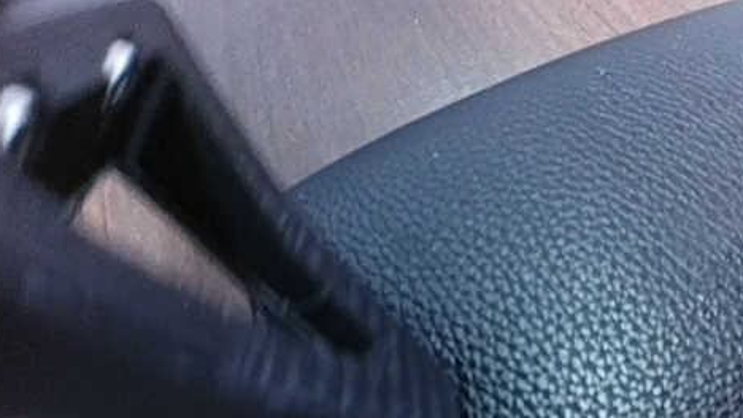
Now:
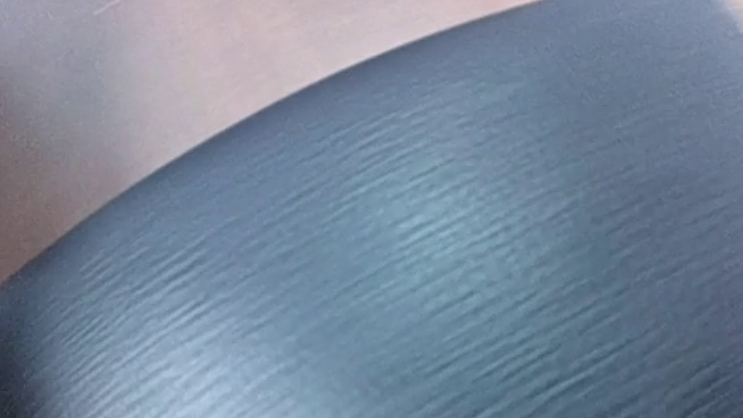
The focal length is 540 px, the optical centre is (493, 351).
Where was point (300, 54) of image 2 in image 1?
[647, 10]
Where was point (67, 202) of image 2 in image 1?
[408, 91]
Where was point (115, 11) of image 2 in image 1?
out of view
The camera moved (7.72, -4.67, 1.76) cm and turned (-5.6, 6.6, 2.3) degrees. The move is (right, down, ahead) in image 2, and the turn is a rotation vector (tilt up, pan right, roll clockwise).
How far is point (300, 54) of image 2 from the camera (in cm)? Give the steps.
In image 1: (647, 10)
Lens distortion: too large to triangulate
Depth ≈ 11.8 cm
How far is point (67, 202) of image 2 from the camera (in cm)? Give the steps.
In image 1: (408, 91)
Lens distortion: too large to triangulate
Depth ≈ 11.6 cm
